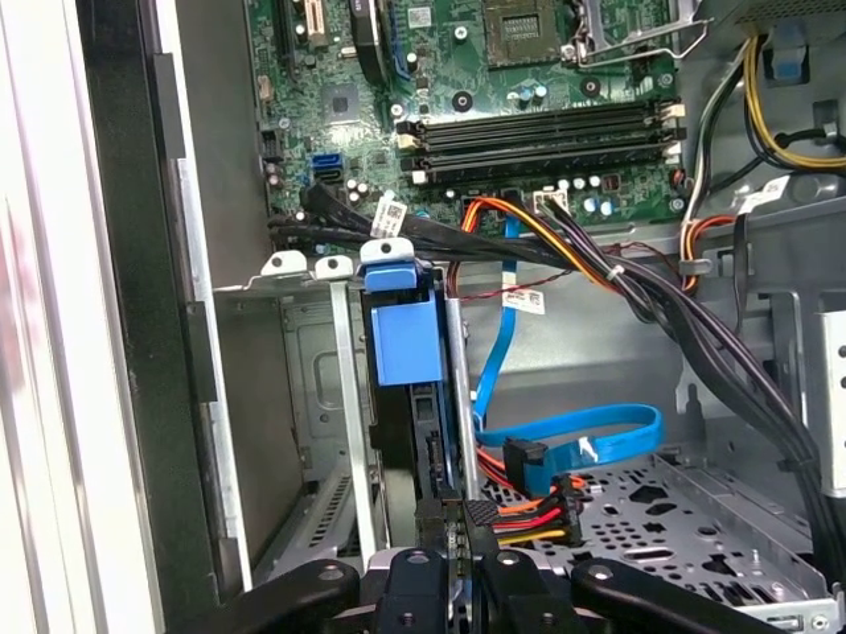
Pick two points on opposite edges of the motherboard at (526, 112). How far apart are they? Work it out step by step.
Real size ≈ 24.2 cm
Edge pixels: (258, 112), (682, 112)
Size in the image = 682 - 258 = 424 px
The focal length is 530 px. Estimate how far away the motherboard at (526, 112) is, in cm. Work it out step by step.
Depth = focal length * real size / size in the image = 530 * 24.2 / 424 = 30.2 cm
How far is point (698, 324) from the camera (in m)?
0.229
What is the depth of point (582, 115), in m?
0.301
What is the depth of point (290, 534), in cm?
24.6
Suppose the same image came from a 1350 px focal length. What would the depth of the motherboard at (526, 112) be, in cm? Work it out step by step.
Depth = focal length * real size / size in the image = 1350 * 24.2 / 424 = 77.1 cm
